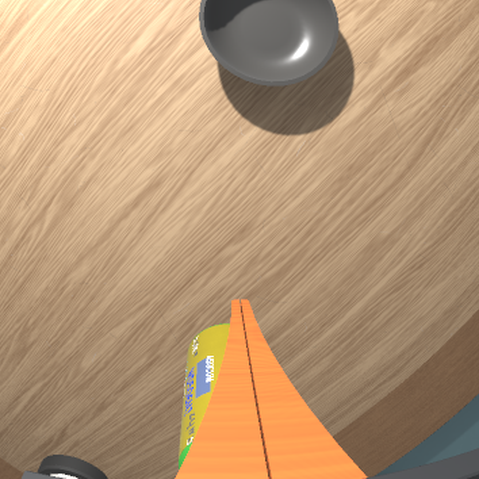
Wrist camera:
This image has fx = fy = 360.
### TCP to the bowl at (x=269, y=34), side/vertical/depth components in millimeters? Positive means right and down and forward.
(28, -136, 120)

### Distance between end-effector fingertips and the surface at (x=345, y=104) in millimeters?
176

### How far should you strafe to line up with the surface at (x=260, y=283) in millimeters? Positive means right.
26

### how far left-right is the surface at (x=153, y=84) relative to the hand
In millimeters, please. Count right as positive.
-52

